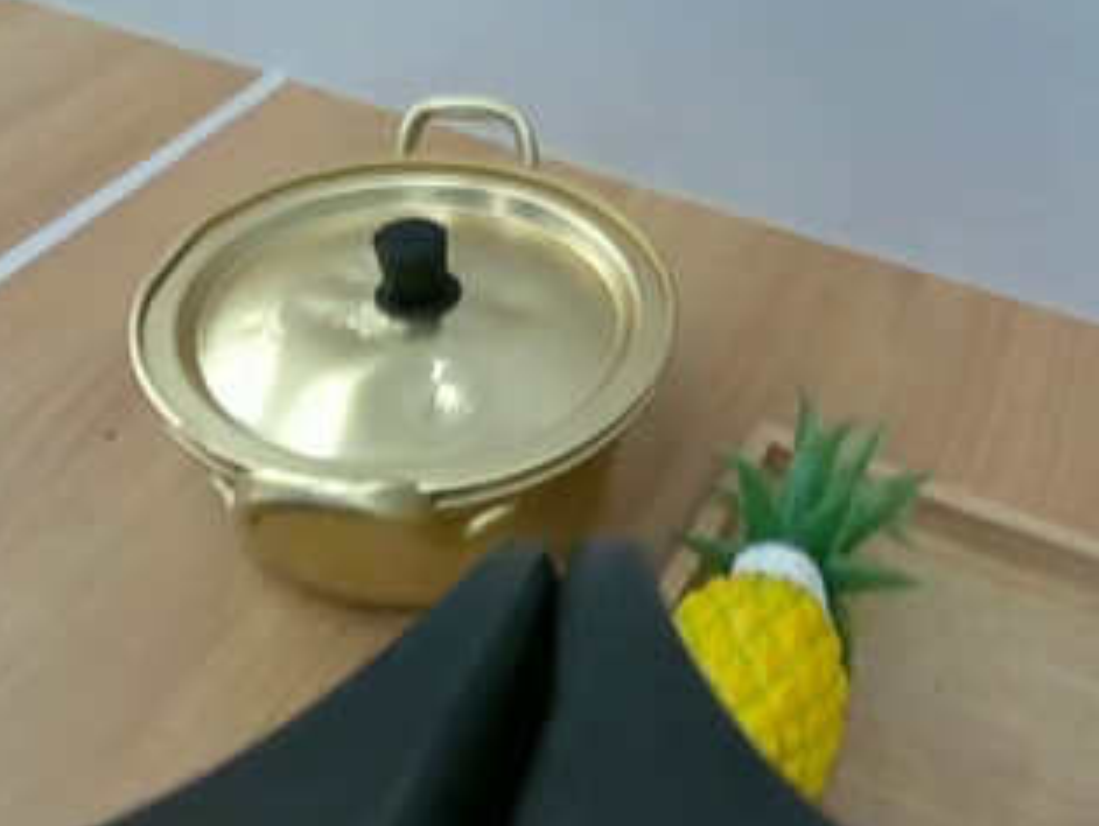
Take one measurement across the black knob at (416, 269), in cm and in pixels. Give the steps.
Physical size ~ 3.2 cm
Endpoints: (413, 218), (419, 319)
Size in pixels = sqrt((419 - 413)**2 + (319 - 218)**2) = 101 px
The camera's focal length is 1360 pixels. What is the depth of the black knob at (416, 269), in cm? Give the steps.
Depth = focal length * physical size / size in pixels = 1360 * 3.2 / 101 = 43.1 cm
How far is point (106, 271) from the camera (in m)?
0.555
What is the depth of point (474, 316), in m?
0.431
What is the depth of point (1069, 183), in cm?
55.1
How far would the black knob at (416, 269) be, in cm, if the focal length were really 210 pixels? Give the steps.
Depth = focal length * physical size / size in pixels = 210 * 3.2 / 101 = 6.7 cm
